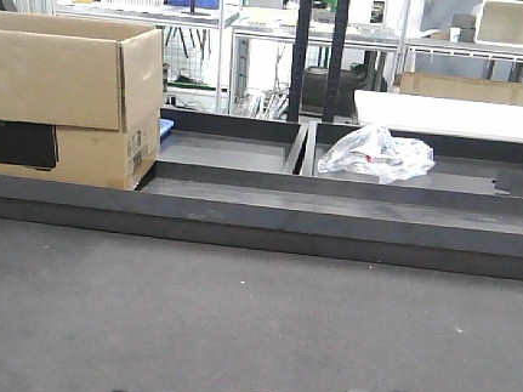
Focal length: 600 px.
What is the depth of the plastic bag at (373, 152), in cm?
158.8
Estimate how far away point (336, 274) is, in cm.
90.1
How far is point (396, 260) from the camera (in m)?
0.94
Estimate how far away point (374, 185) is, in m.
1.14
